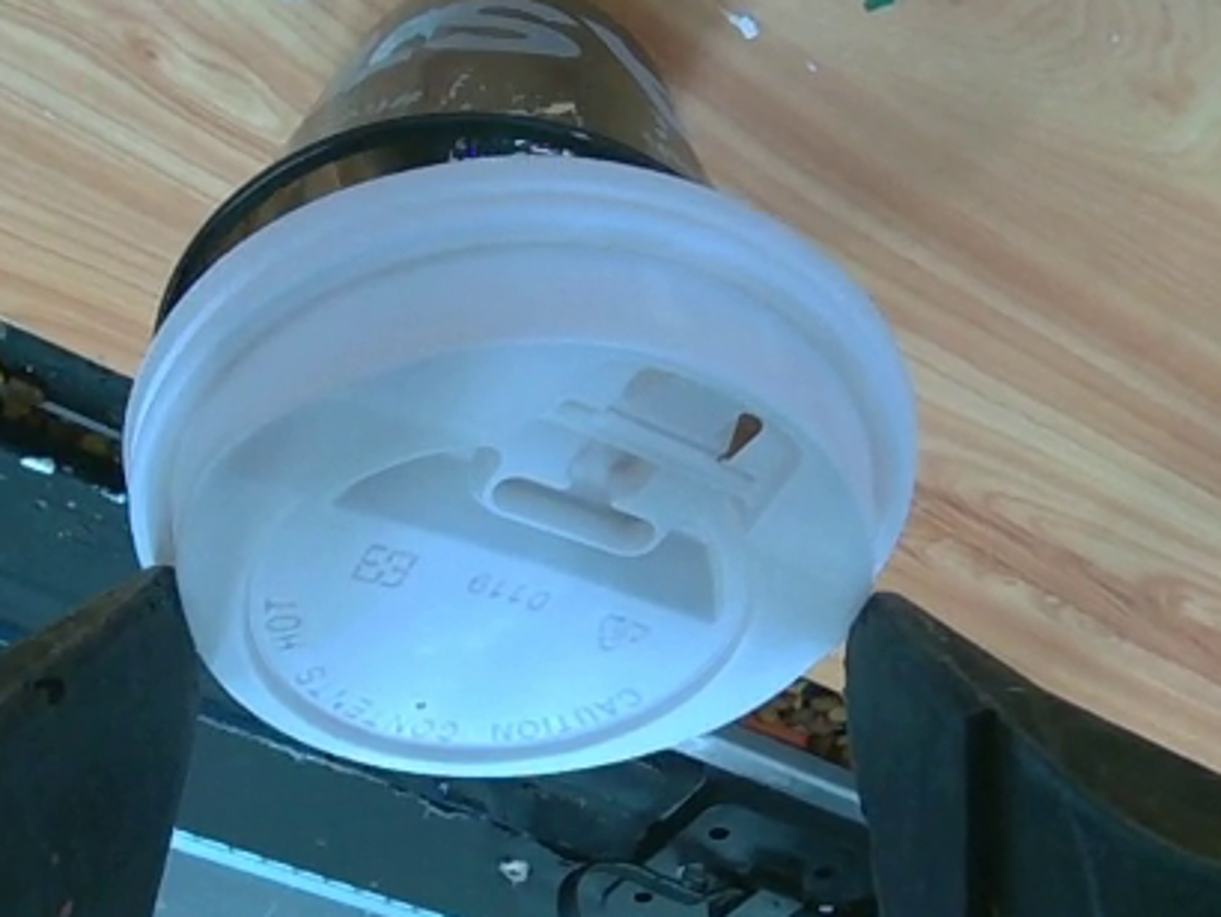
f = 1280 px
Quick check: width of the white lid seen at column 516, row 570? In centimeters, please.
8cm
What distance separates the white lid seen at column 516, row 570 from the camera? In centimeters, please.
13cm
